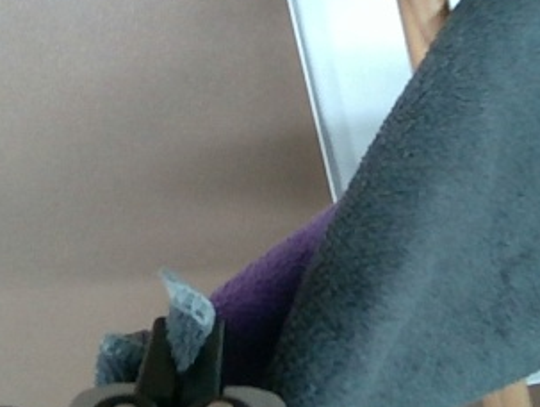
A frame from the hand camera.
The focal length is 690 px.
1. Estimate the distance from the camera to the towel at 494,206. Answer in a sentence.
From the viewpoint of this photo, the towel at 494,206 is 0.193 meters away.
2. Of the spot at pixel 423,261 and the spot at pixel 220,245, is the latter farther from the camera? Answer yes or no.
Yes.
3. How far is it from the spot at pixel 300,325 over to the spot at pixel 4,313? Answer in a sentence.
distance from the spot at pixel 300,325 to the spot at pixel 4,313 is roughly 0.251 meters
4. Pick the farther one: the spot at pixel 530,91 or the spot at pixel 79,236. Answer in a sentence.
As for the spot at pixel 530,91 and the spot at pixel 79,236, the farther away is the spot at pixel 79,236.
5. Would you say the rack at 343,45 lies more than 0.42 meters from where the camera is? Answer yes or no.
No.
6. Quick one: depth of the spot at pixel 302,15? Answer in a sentence.
The picture puts the spot at pixel 302,15 at a depth of 0.308 meters.
7. Between the towel at 494,206 and the rack at 343,45, how far is it? Answer in a sentence.
As the crow flies, the rack at 343,45 to the towel at 494,206 is 0.143 meters.
